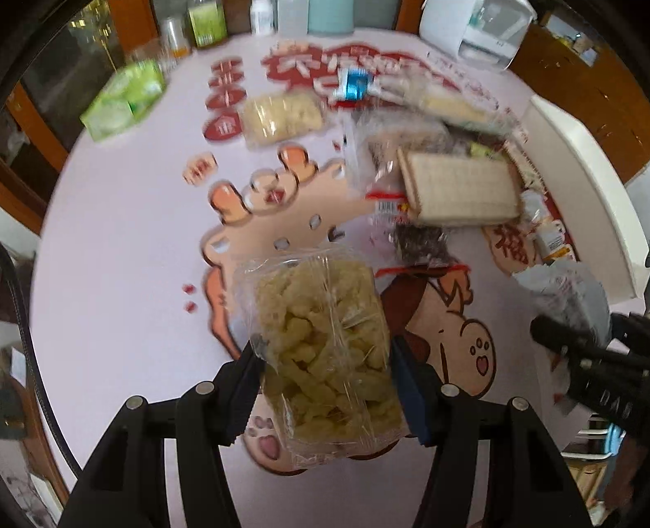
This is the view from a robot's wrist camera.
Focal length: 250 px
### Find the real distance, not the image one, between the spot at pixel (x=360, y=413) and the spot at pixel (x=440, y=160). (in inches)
About 7.6 inches.

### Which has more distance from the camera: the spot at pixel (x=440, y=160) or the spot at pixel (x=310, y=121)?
The spot at pixel (x=310, y=121).

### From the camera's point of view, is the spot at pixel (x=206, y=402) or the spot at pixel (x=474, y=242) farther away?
The spot at pixel (x=474, y=242).

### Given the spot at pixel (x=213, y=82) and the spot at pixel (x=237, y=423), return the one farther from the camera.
The spot at pixel (x=213, y=82).

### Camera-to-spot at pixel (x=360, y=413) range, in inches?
About 3.6 inches.

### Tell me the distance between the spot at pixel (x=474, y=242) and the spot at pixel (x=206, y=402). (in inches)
About 9.2 inches.

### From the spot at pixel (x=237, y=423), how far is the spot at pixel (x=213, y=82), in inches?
About 17.1 inches.

